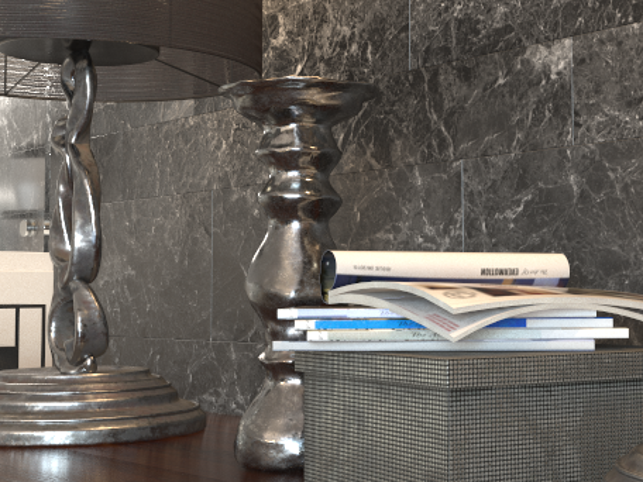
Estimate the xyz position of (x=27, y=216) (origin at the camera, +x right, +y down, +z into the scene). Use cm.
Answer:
(-67, -6, 293)

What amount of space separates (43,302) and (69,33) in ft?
3.92

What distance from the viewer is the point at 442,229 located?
71.9 inches

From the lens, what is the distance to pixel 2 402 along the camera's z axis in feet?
6.22

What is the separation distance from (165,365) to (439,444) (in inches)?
55.4

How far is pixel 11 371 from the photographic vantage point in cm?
205

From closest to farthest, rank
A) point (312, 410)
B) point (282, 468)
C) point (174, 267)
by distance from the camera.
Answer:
1. point (312, 410)
2. point (282, 468)
3. point (174, 267)

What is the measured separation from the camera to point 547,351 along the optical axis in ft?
3.96

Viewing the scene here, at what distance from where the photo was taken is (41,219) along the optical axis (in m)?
2.87

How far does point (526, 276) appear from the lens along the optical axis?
146 centimetres

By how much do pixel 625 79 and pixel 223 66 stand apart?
91 cm

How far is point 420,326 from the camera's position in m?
1.23

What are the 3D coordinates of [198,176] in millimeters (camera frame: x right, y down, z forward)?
(-231, -122, 2382)

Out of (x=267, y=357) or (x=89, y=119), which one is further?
(x=89, y=119)

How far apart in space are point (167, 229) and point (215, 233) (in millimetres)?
177

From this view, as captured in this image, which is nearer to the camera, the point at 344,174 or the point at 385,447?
the point at 385,447

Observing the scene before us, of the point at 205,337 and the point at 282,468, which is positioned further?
the point at 205,337

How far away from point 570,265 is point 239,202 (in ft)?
2.65

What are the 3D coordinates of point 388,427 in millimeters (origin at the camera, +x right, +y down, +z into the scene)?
(65, 179, 1195)

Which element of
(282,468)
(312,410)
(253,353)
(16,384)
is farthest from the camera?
(253,353)

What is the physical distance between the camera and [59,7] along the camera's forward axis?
1.77 meters

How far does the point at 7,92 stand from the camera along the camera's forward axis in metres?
2.28

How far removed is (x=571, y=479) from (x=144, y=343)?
149cm
